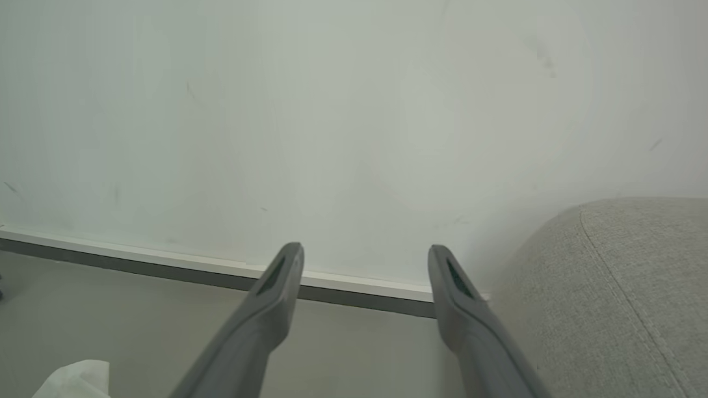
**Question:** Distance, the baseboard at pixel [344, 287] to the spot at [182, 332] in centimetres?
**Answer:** 29.6

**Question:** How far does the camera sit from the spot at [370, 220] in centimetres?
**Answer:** 49.2

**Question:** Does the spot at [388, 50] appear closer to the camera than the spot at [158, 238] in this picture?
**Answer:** Yes

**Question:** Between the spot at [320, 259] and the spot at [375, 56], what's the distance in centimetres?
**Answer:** 33.1

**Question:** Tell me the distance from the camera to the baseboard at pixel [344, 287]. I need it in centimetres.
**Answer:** 55.6

